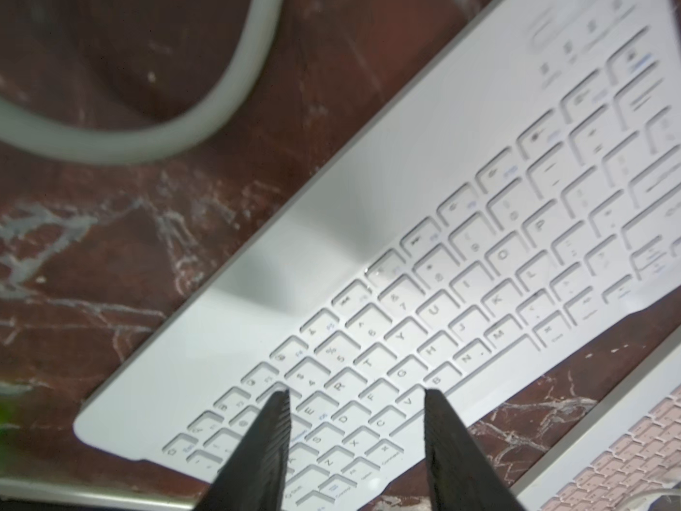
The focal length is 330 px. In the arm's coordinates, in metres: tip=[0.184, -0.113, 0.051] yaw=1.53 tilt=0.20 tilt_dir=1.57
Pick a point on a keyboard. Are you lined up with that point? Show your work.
Keyboard: pixel (512, 211)
Spot straight below the gripper: (337, 319)
Error right in the image ~ 0.066 m
Error up in the image ~ 0.038 m
Image right, in the arm's axes = (cos(yaw), sin(yaw)) = (cos(1.53), sin(1.53)) = (0.041, 0.999)
Image up, in the arm's axes = (-sin(yaw), cos(yaw)) = (-0.999, 0.041)
Move = error right * image right + error up * image up = 0.066 * (0.041, 0.999) + 0.038 * (-0.999, 0.041) = (-0.035, 0.067) m
Goal = tip + move = (0.184, -0.113) + (-0.035, 0.067) = (0.149, -0.046) m
Distance to move = sqrt((-0.035)**2 + 0.067**2) = 0.076 m
Lined up (within 0.02 m)? 0.076 >= 0.02, so no
